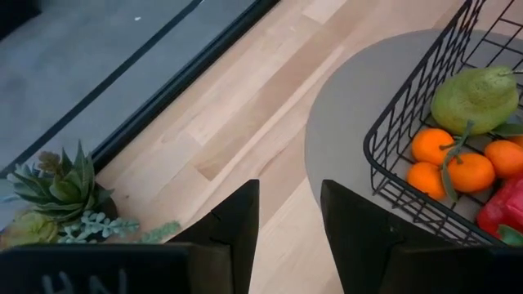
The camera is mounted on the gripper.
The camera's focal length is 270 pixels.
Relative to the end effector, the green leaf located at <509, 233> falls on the right.
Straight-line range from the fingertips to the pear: 276 mm.
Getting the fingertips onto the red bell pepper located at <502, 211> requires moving 216 mm to the right, 85 mm down and 118 mm forward.
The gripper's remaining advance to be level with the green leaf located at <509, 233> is 108 mm.
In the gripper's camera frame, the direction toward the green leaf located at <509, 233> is down.
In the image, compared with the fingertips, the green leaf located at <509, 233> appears lower.
